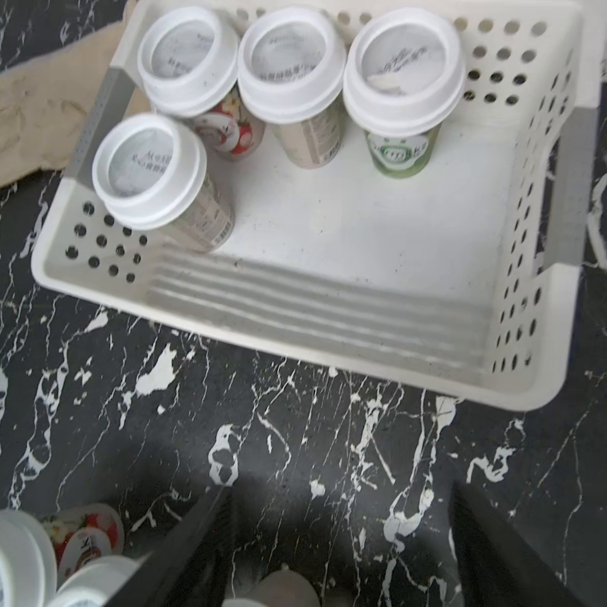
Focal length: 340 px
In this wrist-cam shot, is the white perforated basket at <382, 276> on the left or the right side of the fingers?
Right.
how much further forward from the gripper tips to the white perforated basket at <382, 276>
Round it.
Approx. 17cm.
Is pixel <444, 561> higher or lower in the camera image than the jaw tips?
Lower.
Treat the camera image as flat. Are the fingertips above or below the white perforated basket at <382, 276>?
Below.
